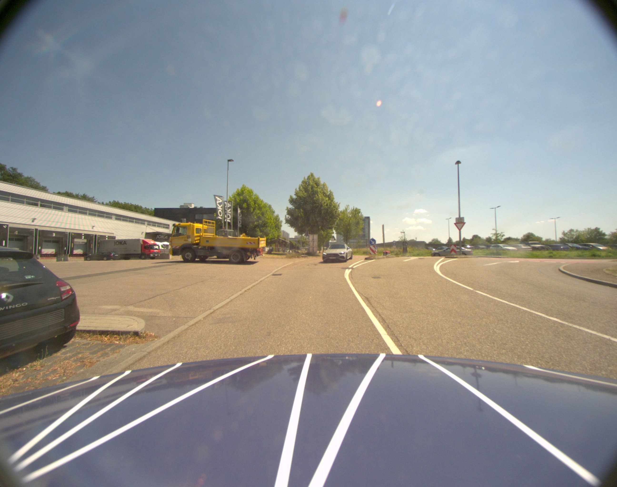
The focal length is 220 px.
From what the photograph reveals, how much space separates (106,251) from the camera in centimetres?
3705

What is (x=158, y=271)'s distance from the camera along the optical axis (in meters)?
11.3

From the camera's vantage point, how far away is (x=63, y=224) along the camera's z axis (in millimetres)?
32425

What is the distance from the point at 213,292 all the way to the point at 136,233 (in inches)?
1984

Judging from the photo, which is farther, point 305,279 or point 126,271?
point 126,271

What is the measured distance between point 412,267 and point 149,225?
184 feet

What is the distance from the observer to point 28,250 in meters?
28.4

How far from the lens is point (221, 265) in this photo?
47.5 feet

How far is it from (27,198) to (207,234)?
120 ft

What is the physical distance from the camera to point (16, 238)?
27.5 meters

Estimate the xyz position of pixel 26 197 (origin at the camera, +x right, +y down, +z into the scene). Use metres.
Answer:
(-37.10, -6.36, 28.33)

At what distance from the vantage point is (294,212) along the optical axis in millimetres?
25880

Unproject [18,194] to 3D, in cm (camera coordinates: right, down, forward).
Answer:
(-3694, -652, 2750)

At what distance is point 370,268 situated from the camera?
518 inches

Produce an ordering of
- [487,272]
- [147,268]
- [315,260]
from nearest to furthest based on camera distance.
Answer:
[487,272]
[147,268]
[315,260]

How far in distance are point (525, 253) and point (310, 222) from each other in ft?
100

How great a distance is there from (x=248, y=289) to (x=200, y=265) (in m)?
7.73

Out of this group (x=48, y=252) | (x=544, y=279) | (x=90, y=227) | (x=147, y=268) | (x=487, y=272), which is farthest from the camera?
(x=90, y=227)

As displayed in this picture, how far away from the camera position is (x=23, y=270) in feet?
9.67

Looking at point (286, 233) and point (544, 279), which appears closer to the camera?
point (544, 279)

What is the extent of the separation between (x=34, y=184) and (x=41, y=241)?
46.5m

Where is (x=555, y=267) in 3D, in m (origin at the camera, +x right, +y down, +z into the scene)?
(13.51, 1.21, 11.89)
